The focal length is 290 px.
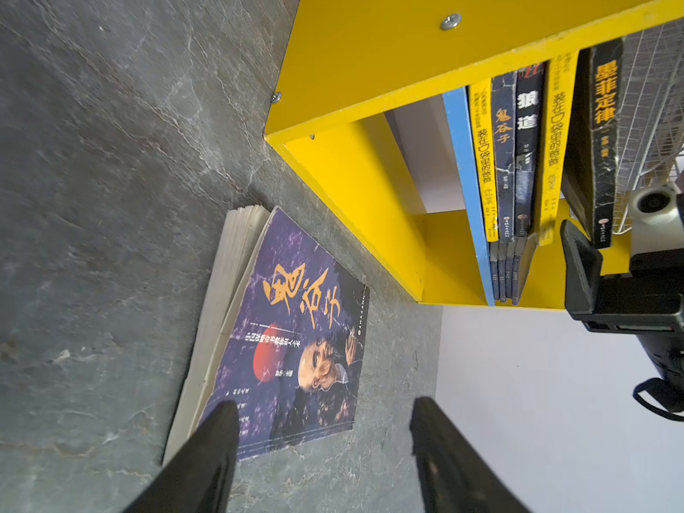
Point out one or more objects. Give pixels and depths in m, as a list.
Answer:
- purple book (295, 332): 0.228 m

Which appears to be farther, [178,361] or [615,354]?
[615,354]

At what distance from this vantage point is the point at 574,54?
0.531 feet

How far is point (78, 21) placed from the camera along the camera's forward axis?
0.400 ft

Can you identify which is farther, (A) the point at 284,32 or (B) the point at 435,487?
(A) the point at 284,32

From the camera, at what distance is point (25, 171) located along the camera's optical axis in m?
0.106

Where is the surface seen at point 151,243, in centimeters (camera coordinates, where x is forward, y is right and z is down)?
(14.9, -10.3, -0.6)

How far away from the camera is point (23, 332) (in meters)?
0.105

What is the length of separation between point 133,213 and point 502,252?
409 mm

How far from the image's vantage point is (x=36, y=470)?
107 millimetres

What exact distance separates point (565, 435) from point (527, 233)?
64.2 centimetres

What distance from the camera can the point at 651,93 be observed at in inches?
12.95

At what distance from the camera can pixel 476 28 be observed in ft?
0.521

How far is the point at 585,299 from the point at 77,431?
0.369 metres

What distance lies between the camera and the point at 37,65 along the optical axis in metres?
0.110

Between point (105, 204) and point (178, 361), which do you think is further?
point (178, 361)

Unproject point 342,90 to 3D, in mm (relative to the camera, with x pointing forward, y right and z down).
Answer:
(195, 0, -105)

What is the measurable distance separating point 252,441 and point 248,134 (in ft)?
0.668
